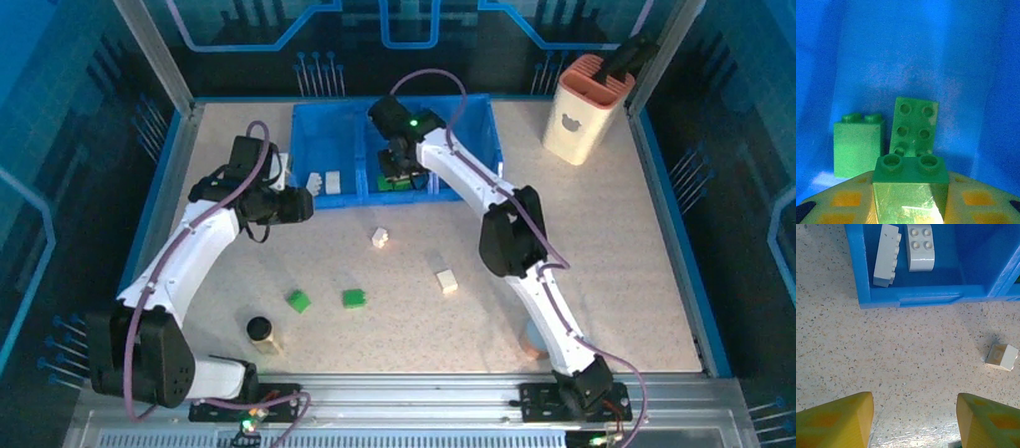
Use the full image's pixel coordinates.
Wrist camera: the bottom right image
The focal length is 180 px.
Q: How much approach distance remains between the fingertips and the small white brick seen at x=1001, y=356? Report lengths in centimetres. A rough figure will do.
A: 13 cm.
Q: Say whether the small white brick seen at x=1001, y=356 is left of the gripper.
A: No.
